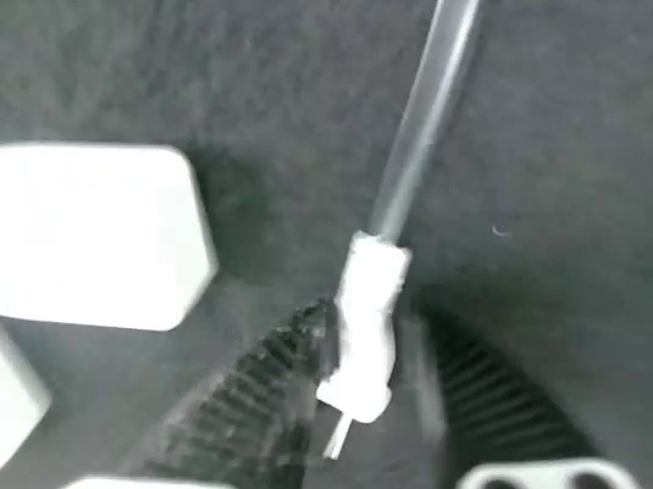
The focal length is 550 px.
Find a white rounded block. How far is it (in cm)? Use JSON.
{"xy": [98, 232], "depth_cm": 9.7}
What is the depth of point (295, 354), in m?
0.107
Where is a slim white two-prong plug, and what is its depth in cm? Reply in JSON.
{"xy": [365, 342], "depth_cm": 12.1}
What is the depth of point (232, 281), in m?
0.121
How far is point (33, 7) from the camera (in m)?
0.096
